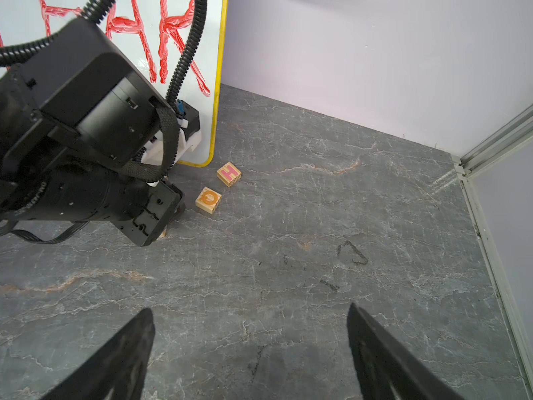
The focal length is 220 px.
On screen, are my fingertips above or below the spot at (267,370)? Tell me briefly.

In the image, the fingertips are above the spot at (267,370).

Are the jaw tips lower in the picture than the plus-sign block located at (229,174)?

Yes.

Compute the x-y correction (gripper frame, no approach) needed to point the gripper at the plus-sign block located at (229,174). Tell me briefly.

Go 36 mm to the left and 51 mm down.

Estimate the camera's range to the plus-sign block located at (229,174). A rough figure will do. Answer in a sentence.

The camera is 377 mm from the plus-sign block located at (229,174).

